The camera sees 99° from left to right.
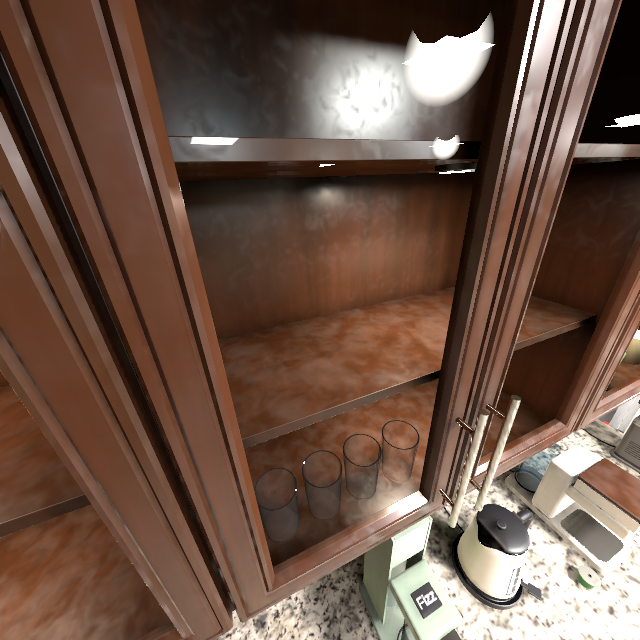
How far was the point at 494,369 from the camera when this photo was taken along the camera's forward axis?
1.296 feet

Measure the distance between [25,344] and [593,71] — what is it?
0.517 metres

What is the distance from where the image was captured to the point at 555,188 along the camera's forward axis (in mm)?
298

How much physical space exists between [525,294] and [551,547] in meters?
1.006

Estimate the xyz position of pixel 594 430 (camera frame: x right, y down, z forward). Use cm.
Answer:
(125.0, 50.3, 122.9)

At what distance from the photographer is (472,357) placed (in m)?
0.361

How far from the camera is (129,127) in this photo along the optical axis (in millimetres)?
147

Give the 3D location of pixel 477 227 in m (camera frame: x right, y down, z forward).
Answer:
(0.166, -0.097, 0.284)

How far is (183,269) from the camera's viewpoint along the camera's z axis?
0.600ft

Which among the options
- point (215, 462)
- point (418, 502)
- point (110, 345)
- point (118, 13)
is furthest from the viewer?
point (418, 502)

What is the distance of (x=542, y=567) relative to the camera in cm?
80.5

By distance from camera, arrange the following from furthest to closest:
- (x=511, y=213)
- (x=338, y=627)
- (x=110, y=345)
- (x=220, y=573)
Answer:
(x=338, y=627), (x=220, y=573), (x=511, y=213), (x=110, y=345)

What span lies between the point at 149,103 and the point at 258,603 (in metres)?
0.576

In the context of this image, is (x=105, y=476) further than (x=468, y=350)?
No

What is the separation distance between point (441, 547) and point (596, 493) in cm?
46.6

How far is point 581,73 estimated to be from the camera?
0.252m

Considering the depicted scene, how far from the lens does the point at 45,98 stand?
13.1 cm

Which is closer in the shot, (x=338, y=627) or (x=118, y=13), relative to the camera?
(x=118, y=13)

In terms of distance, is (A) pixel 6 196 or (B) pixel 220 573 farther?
(B) pixel 220 573

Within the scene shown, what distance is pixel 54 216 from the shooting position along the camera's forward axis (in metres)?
0.157

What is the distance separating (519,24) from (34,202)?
0.365m

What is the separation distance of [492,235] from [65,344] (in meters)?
0.381

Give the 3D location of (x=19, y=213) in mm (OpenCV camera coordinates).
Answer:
(-159, -56, 143)
